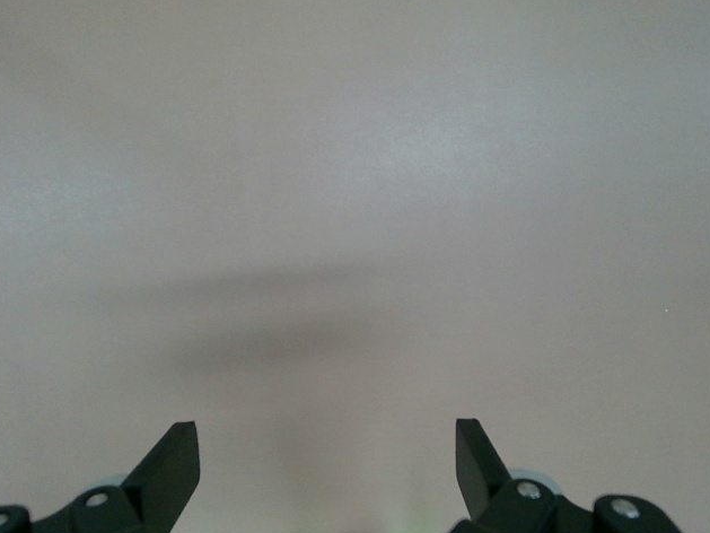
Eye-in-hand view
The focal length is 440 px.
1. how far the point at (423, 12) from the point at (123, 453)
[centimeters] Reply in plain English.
Straight-line distance, the point at (423, 12) to the point at (123, 453): 77.5 cm.
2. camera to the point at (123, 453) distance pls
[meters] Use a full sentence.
The point at (123, 453) lies at roughly 0.677 m from the camera.
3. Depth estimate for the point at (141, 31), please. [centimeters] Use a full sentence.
From where the picture was taken, the point at (141, 31) is about 57.8 cm away.
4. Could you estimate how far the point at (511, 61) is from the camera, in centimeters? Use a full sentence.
Along the camera's viewing axis, the point at (511, 61) is 56.7 cm out.
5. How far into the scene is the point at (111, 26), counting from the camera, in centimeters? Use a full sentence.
The range from the camera to the point at (111, 26) is 57.8 cm.
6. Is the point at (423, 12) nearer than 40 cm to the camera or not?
nope
